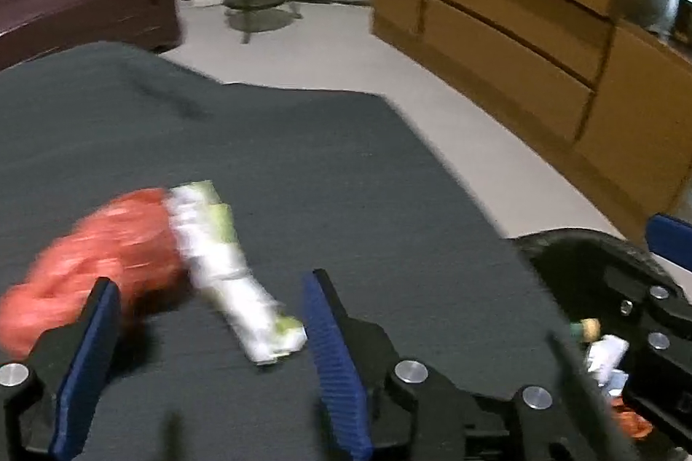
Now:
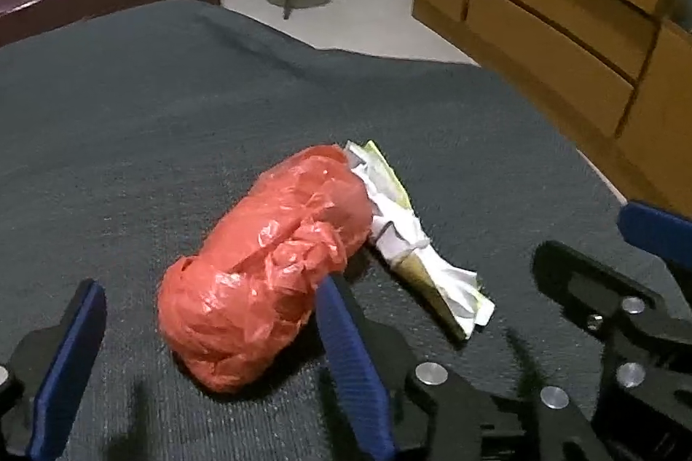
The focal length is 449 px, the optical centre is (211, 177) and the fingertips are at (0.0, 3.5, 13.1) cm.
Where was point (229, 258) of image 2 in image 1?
[36, 288]
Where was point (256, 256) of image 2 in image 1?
[60, 287]
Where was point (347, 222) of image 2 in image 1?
[153, 256]
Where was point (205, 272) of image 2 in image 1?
[25, 299]
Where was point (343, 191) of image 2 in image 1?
[152, 230]
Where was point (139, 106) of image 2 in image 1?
[37, 152]
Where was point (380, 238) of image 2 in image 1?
[190, 270]
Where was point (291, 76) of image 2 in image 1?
[178, 115]
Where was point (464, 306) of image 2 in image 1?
[265, 333]
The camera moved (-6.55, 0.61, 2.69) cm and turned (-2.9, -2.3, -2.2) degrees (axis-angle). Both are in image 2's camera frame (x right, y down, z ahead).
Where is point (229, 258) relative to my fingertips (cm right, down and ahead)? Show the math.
Match in image 1: (36, 288)
Lens distortion: too large to triangulate
Depth ≈ 13.5 cm
Right of the camera = (x − centre x) × depth / focal length = (229 − 211) × 13.5 / 449 = 0.5 cm
Down from the camera = (y − centre y) × depth / focal length = (258 − 177) × 13.5 / 449 = 2.4 cm
From the fingertips = (right, down, depth) − fingertips = (0.5, 2.4, 13.5) − (0.0, 3.5, 13.1) = (0.5, -1.1, 0.4) cm
Between the fingers? maybe
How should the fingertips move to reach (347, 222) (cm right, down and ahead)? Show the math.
Match in image 1: (153, 256)
Lens distortion: small
With the camera's turn undone = (153, 256) rotated by (2.9, 2.3, 2.2) degrees = (169, 231)
Shift in x = 169 − 347 = -178 px
Pixels from centre = 169 − 211 = -42 px
Depth = (focal length × move right − pixels from centre × move ahead) / shift = (449 × (-6.55) − (-42) × 2.69) / (-178) = (-2940.95 − (-112.98)) / (-178) = -2827.97 / (-178) = 15.9 cm
Right of the camera ≈ 5.0 cm
Down from the camera ≈ 1.7 cm
From the fingertips = (right, down, depth) − fingertips = (5.0, 1.7, 15.9) − (0.0, 3.5, 13.1) = (5.0, -1.8, 2.8) cm
Between the fingers? no
